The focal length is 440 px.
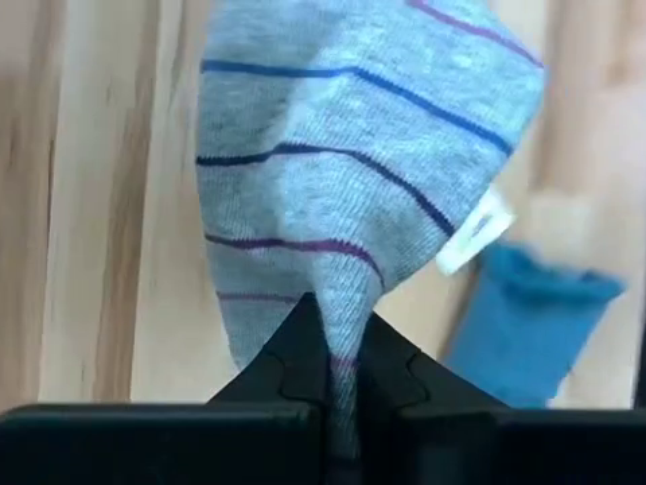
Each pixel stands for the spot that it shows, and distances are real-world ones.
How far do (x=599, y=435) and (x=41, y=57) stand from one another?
245 mm

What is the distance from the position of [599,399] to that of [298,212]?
29.0 cm

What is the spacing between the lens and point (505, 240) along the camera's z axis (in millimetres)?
264

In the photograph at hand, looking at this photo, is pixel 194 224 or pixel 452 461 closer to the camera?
pixel 452 461

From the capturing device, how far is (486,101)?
0.328 feet

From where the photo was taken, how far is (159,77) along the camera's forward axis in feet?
0.69

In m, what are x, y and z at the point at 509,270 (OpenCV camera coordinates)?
(0.101, 0.015, 0.246)

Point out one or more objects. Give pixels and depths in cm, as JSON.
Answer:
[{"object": "striped sock", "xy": [329, 330], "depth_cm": 8.3}]

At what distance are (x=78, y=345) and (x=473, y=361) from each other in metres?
0.21

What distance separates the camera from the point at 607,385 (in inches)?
11.52

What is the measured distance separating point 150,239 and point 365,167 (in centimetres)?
15.6

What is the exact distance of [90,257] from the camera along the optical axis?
0.682ft

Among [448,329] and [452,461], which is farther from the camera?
[448,329]

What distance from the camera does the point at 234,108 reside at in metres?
0.11

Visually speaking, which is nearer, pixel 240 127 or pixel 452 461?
pixel 452 461

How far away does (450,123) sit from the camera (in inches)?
3.85

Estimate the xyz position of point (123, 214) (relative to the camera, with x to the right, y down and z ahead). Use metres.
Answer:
(-0.100, -0.014, 0.210)

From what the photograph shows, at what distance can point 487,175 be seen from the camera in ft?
0.34
